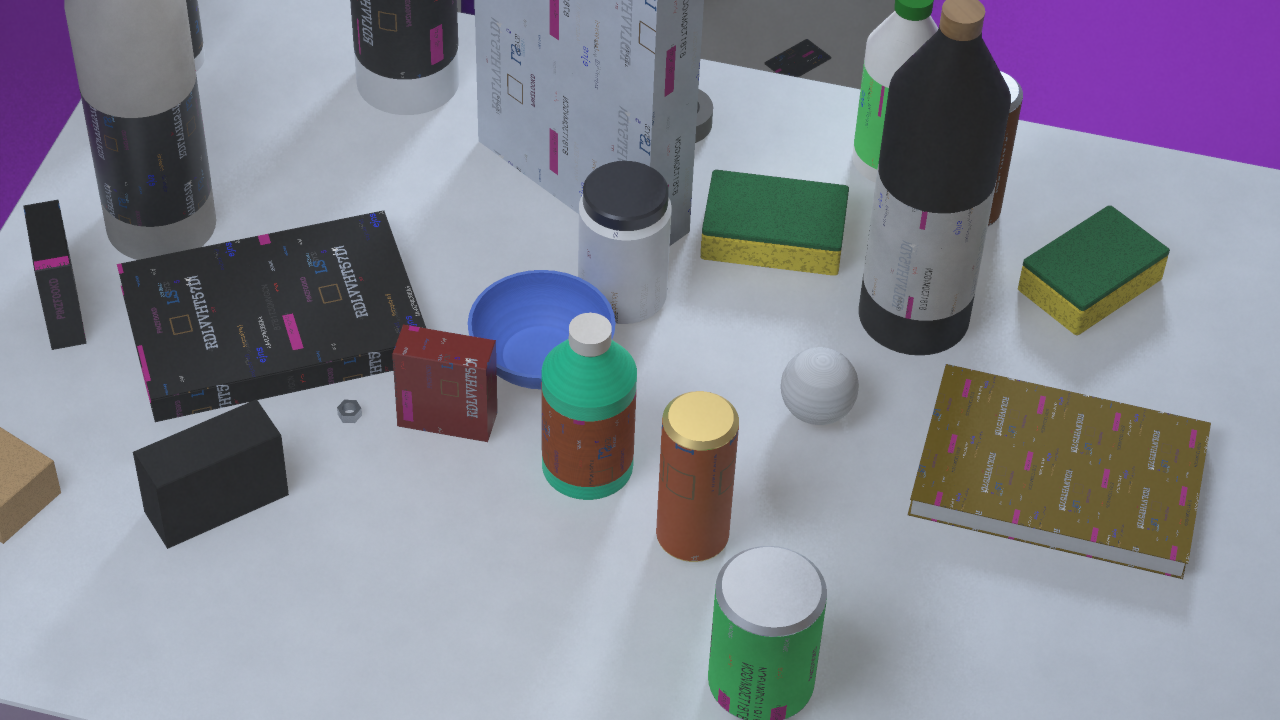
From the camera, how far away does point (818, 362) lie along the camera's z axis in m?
1.83

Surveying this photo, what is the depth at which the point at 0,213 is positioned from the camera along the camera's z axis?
3.32 metres

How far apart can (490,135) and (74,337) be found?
38.5 cm

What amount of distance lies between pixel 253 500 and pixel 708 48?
1.91 m

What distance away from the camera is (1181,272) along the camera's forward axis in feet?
6.53

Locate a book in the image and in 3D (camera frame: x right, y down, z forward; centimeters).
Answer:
(1062, 471), at (31.1, 8.2, 182.3)

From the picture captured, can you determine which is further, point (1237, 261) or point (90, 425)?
point (1237, 261)

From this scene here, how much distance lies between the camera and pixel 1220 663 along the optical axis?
5.692ft

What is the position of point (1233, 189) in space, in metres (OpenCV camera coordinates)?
(0.494, -0.142, 2.057)

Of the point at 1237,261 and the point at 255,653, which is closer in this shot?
the point at 255,653

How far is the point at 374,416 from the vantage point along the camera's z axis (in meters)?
1.86

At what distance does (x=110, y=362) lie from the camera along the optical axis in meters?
1.89

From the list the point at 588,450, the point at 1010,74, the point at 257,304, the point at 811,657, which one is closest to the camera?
the point at 811,657

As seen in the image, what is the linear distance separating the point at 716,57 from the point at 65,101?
0.93 m

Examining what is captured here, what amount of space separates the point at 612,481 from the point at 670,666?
15.9cm

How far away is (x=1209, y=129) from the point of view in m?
3.50

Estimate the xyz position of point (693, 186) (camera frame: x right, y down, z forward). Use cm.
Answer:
(4.4, -14.3, 204.1)

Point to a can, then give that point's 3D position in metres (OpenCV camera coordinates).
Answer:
(766, 633), at (0.082, 0.178, 1.610)

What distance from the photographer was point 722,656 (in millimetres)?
1654
